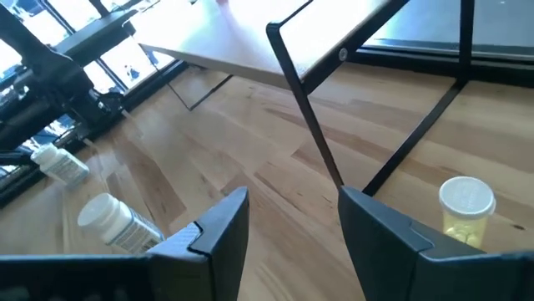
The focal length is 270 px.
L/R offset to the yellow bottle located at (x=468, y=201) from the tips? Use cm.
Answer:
right: 10.6 cm
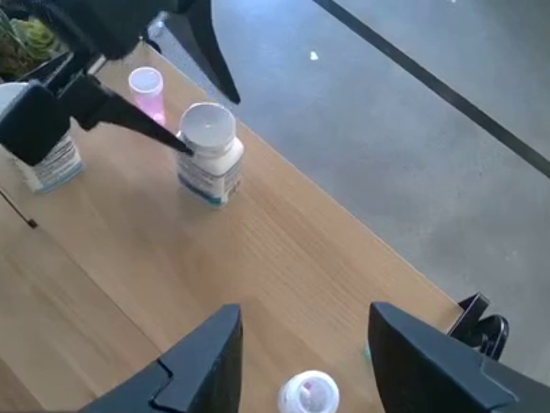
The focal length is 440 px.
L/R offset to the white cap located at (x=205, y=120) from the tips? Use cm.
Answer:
left: 5.7 cm
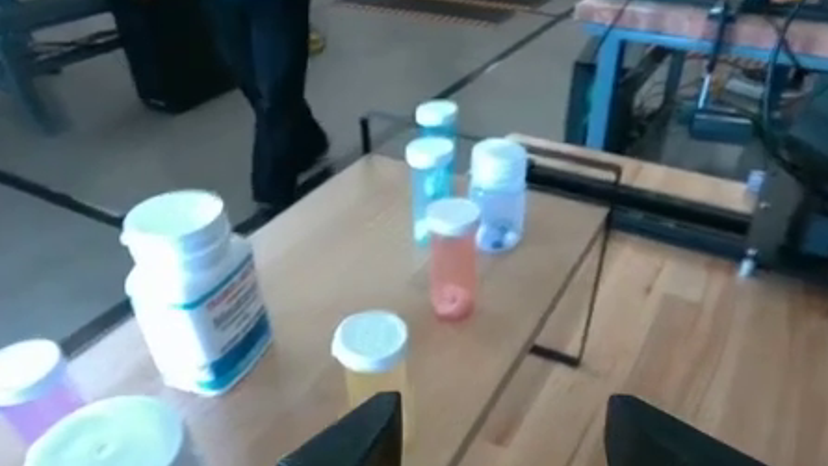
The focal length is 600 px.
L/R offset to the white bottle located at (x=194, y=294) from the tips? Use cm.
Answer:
left: 11.9 cm
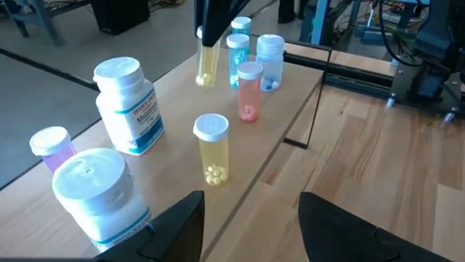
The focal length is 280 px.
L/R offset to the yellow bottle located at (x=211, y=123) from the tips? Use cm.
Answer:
left: 2.6 cm
